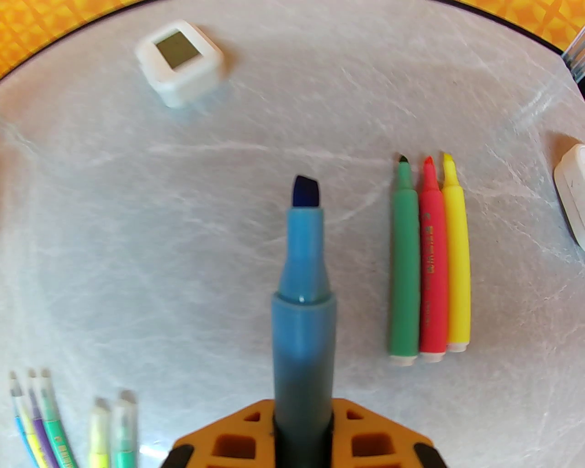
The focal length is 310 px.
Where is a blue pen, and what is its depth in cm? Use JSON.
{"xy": [303, 301], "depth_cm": 6.6}
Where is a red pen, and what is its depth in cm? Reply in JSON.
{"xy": [433, 225], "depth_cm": 15.9}
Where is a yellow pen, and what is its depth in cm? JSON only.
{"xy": [458, 236], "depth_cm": 15.7}
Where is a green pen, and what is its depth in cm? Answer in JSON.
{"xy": [403, 348], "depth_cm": 14.6}
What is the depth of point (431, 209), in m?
0.161
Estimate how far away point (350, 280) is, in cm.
16.9
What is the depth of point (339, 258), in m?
0.171
